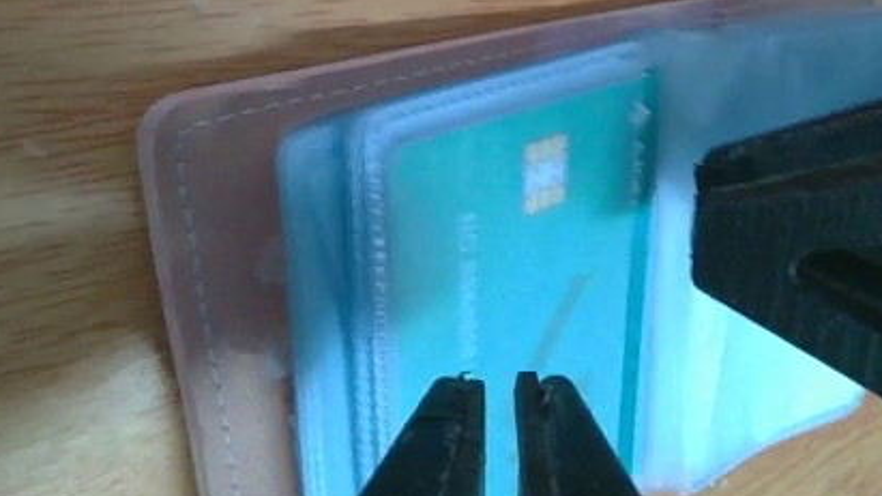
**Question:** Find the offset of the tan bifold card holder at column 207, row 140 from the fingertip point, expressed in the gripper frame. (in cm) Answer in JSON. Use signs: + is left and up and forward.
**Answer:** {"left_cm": 3.6, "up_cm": 2.6, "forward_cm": 1.8}

